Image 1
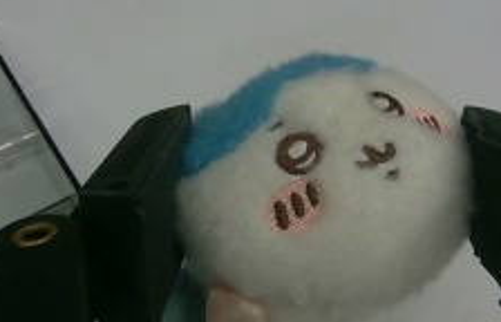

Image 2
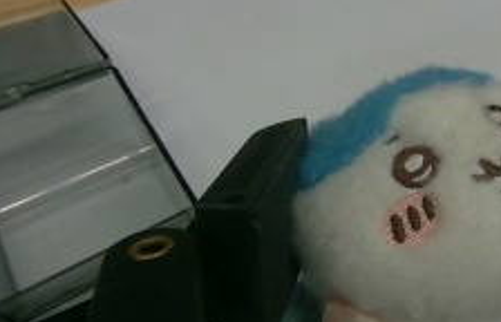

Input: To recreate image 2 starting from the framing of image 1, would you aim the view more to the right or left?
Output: left
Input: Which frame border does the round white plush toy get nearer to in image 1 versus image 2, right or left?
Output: left
